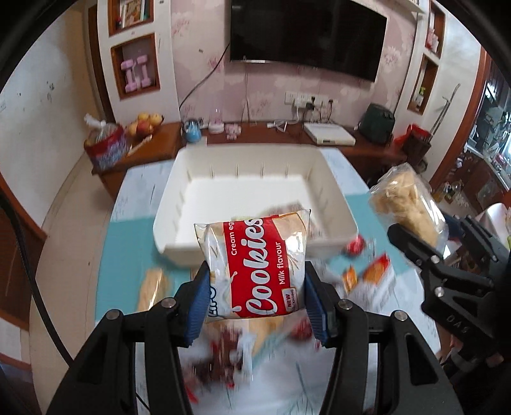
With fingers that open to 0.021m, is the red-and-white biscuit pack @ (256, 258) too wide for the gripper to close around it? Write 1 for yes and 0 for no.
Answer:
1
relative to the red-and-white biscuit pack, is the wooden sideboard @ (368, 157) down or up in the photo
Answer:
up
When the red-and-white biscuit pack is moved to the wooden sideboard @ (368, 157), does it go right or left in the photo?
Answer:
right
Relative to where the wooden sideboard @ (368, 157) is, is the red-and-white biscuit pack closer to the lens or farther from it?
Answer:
closer
